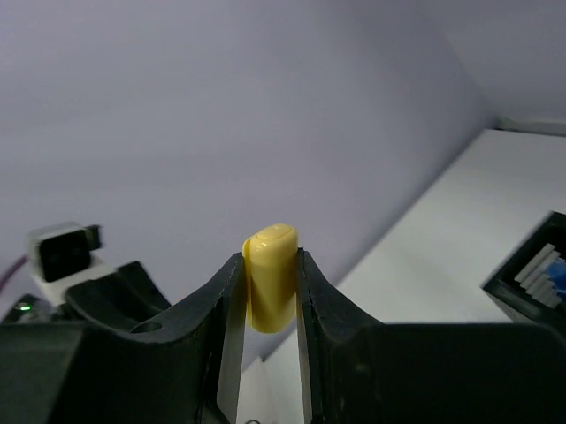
- Give me the range from the camera to the spot at pixel <495, 26>. Use cm.
= 56.7
- Compute the depth of the spot at pixel <312, 210> in camera coordinates. Use cm.
= 69.6
- Is it the spot at pixel <416, 59> or the spot at pixel <200, 394> that's farther from the camera?
= spot at pixel <416, 59>
- What's the camera depth reading for the spot at pixel <444, 14> (cm)?
= 62.1
- Compute the norm of the vector from the spot at pixel <200, 394> to the spot at pixel <464, 130>. Use cm.
= 77.1
- Estimate the camera's range to the spot at pixel <464, 130>. Use cm.
= 70.4
